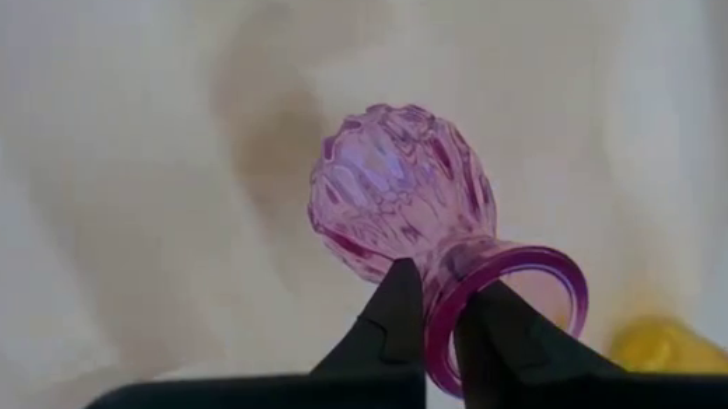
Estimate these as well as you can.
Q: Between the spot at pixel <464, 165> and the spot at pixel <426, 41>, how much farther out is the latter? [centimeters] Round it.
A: Estimated 9 cm.
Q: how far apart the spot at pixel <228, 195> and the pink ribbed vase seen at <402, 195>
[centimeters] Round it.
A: I'd say 12 cm.
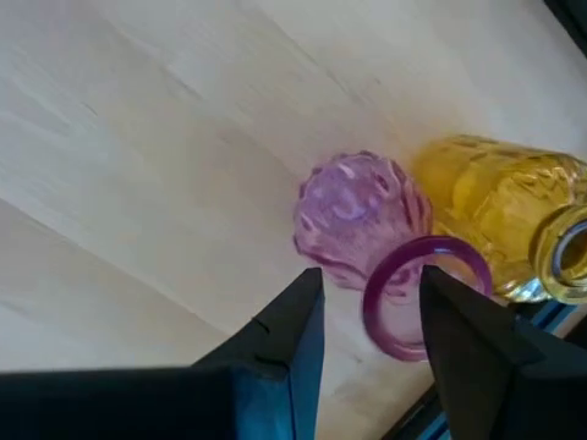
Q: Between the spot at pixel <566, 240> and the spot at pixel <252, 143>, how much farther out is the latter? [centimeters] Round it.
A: Estimated 7 cm.
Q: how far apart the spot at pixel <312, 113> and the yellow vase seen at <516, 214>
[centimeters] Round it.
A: I'd say 10 cm.
